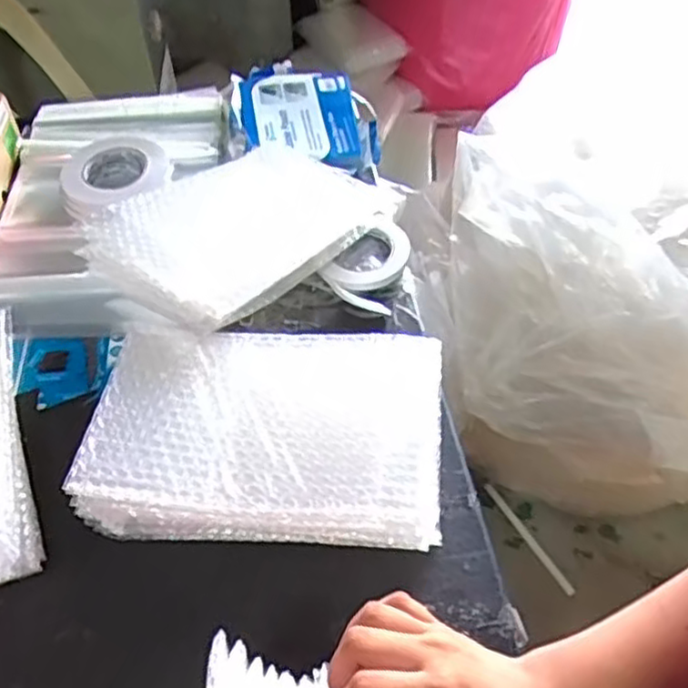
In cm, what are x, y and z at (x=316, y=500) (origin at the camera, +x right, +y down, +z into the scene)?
(-2.2, 12.3, 55.8)

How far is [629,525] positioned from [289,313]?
0.938 metres

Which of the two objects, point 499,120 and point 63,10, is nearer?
point 499,120

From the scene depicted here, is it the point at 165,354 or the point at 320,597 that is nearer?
the point at 320,597

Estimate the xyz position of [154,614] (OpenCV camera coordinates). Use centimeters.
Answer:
(-15.6, 22.3, 58.4)

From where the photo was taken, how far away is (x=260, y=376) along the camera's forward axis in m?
0.652

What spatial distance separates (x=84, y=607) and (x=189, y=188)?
1.462 ft

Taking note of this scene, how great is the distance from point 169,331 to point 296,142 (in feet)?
1.182

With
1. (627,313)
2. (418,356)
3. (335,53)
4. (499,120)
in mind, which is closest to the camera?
(418,356)

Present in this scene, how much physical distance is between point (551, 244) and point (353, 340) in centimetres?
31.5

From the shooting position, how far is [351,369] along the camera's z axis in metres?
0.639

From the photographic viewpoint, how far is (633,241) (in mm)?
811

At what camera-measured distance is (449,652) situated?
367 mm

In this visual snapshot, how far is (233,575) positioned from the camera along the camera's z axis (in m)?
0.602

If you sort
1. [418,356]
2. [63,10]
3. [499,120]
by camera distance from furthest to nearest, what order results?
[63,10] → [499,120] → [418,356]

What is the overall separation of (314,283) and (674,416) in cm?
48.1

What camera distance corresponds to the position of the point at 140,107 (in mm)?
989

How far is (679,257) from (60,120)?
32.11 inches

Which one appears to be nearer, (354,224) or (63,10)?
(354,224)

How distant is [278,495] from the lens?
566mm

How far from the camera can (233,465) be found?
590 millimetres

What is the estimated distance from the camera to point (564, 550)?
1407 mm

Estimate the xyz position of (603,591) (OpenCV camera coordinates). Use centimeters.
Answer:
(48.8, 46.5, 133.3)
